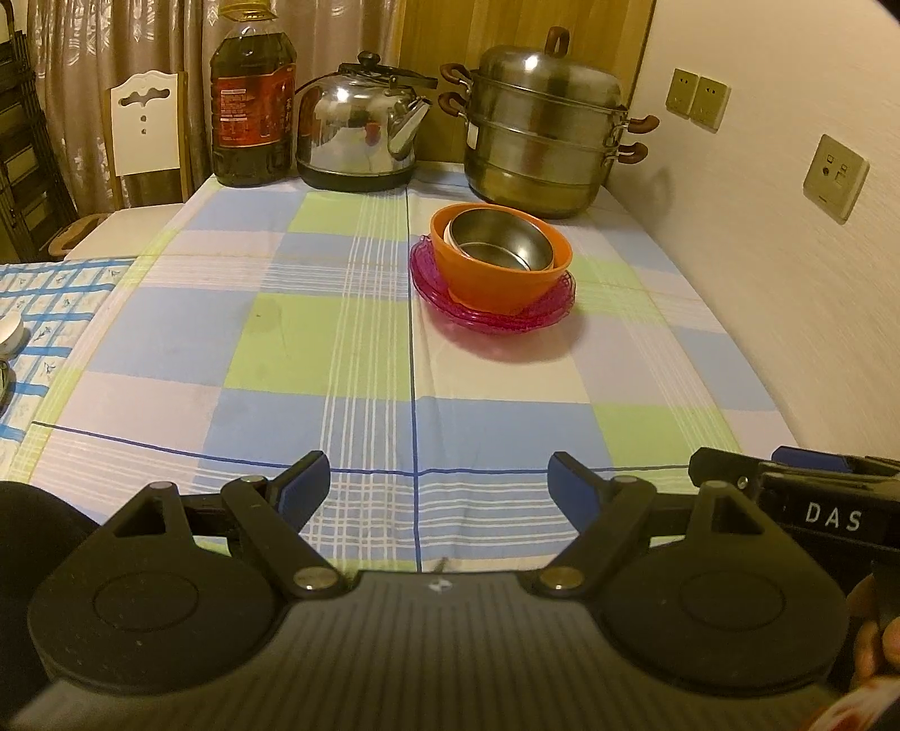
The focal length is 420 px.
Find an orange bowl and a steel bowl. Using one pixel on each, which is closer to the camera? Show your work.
Orange bowl: pixel (479, 285), depth ≈ 39.3 cm
Steel bowl: pixel (495, 237), depth ≈ 46.3 cm
Comparison: 39.3 < 46.3
Closer: orange bowl
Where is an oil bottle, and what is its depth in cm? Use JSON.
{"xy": [251, 70], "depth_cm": 52.0}
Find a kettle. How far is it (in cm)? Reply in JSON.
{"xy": [360, 115], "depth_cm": 60.8}
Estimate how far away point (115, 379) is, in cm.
33.0
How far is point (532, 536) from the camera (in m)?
0.288
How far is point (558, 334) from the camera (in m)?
0.464
